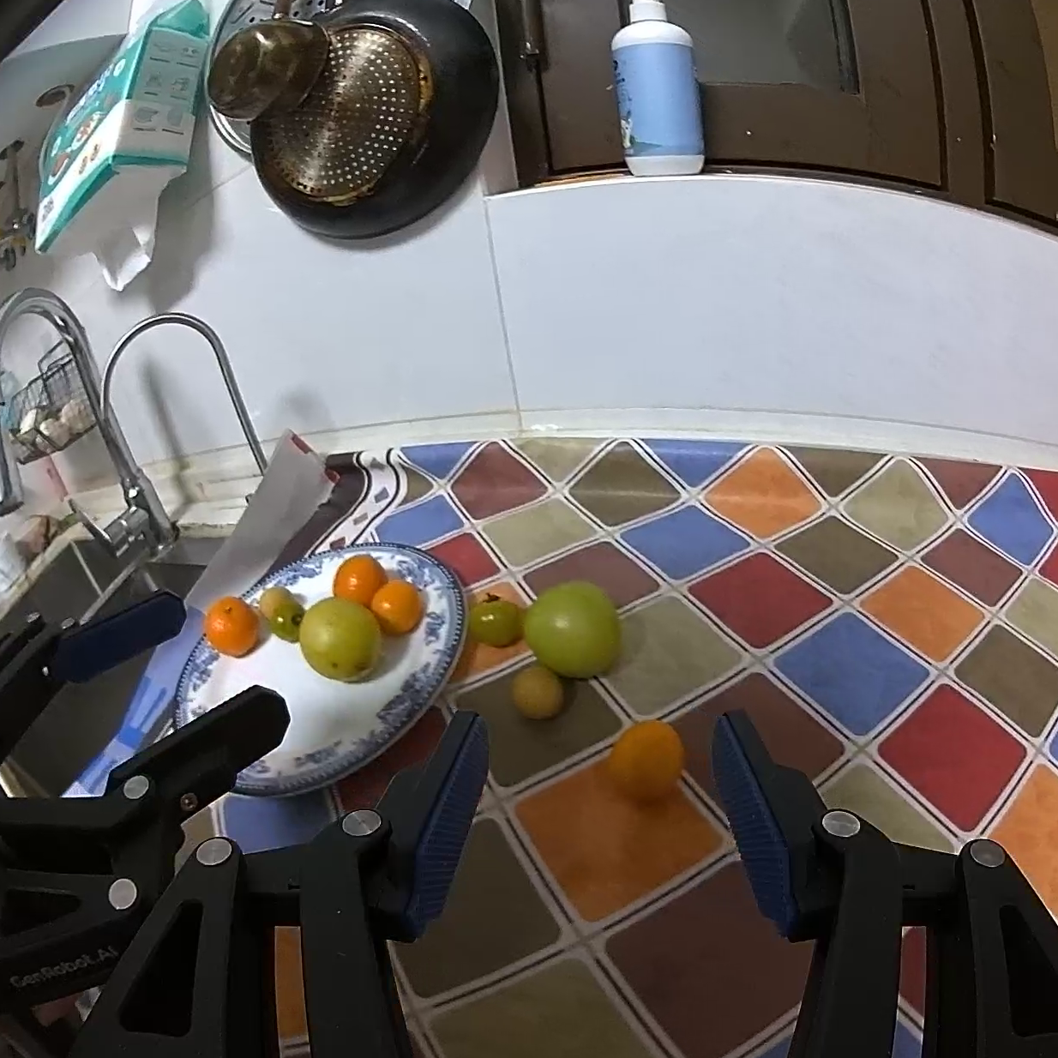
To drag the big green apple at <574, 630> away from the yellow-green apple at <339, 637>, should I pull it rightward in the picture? Yes.
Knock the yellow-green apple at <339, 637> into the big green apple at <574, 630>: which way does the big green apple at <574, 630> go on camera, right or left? Right.
